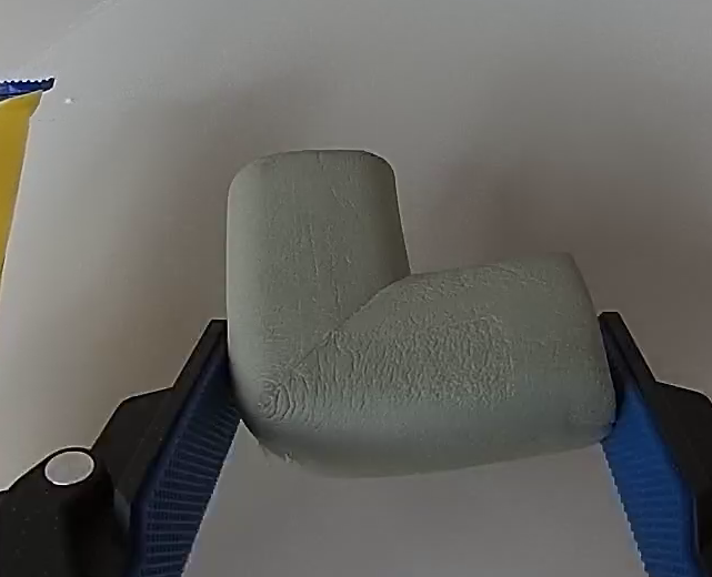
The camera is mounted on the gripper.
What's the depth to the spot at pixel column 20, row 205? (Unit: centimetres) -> In camera coordinates, the spot at pixel column 20, row 205 has a depth of 28.2 cm.
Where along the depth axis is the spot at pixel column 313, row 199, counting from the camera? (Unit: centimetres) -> The z-distance from the camera to the spot at pixel column 313, row 199 is 12.2 cm.
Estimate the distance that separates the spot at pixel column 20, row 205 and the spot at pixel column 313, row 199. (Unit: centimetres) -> distance from the spot at pixel column 20, row 205 to the spot at pixel column 313, row 199 is roughly 21.6 cm
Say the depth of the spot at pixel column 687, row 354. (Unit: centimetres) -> Measured from the camera, the spot at pixel column 687, row 354 is 16.5 cm away.
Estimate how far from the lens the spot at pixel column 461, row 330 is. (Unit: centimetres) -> From the viewpoint of this photo, the spot at pixel column 461, row 330 is 10.5 cm away.
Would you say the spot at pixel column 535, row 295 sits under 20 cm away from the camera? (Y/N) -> Y
